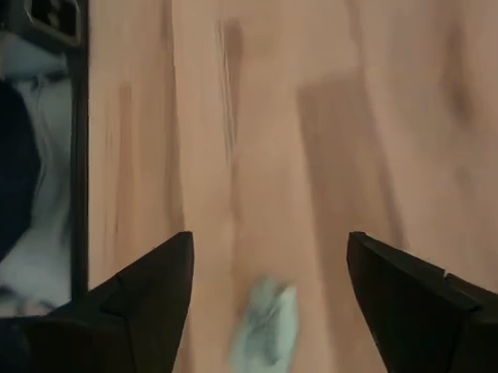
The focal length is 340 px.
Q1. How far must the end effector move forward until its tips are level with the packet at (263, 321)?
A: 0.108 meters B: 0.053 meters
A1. B

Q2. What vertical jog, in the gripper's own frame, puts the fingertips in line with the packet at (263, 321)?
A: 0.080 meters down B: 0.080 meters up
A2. A

